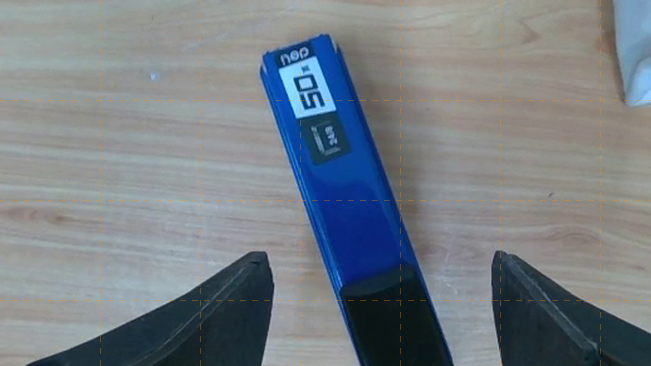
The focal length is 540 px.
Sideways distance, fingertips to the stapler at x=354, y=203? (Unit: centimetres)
0.3 to the left

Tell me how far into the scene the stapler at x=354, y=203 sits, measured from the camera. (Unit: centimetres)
17.1

